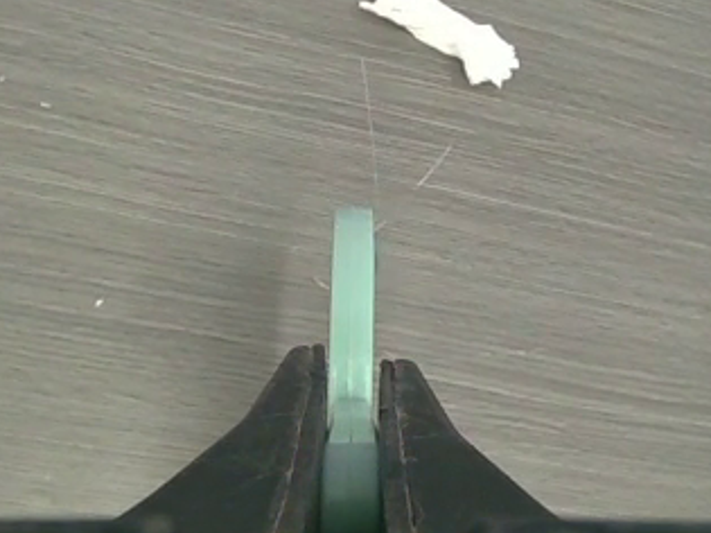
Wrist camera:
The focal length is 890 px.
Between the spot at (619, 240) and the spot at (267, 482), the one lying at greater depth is the spot at (619, 240).
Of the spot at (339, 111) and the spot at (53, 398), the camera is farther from the spot at (339, 111).
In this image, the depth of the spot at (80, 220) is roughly 377 millimetres.
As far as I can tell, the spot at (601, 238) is 431 millimetres from the camera.
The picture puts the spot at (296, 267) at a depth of 394 millimetres.
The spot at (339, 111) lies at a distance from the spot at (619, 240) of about 151 millimetres.
